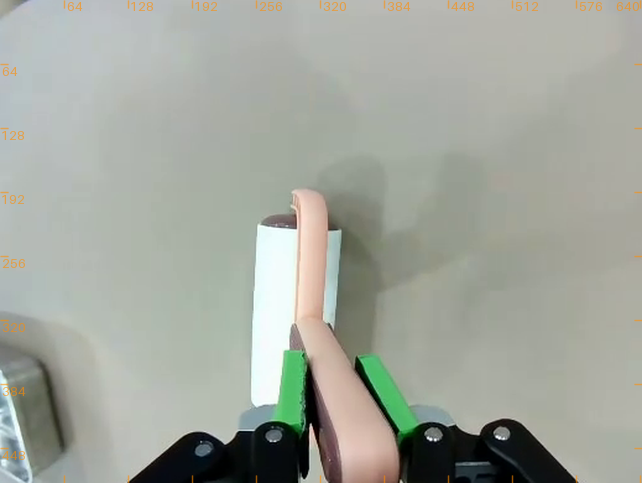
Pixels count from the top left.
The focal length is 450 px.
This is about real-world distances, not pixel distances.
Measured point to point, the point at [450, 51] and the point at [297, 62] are 4 inches apart.
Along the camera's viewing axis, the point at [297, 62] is 10 inches out.
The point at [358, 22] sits 10 inches from the camera.
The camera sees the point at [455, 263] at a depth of 9 inches.
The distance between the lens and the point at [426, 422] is 4 inches.
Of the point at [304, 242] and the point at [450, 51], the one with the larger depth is the point at [450, 51].
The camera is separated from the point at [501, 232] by 9 inches.
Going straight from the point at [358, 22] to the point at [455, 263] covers 6 inches.
